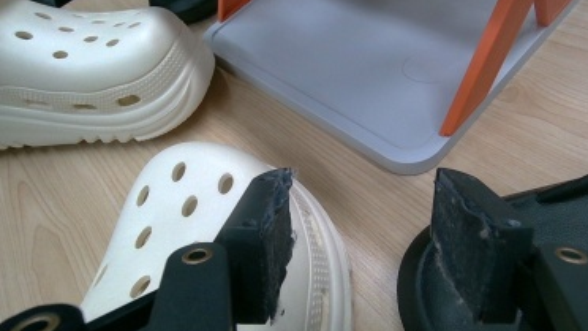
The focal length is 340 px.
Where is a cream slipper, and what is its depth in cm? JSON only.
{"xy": [105, 72], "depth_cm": 22.7}
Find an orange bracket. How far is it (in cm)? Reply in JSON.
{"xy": [492, 51], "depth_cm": 18.2}
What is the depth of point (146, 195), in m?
0.16
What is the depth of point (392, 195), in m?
0.20
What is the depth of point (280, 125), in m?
0.24
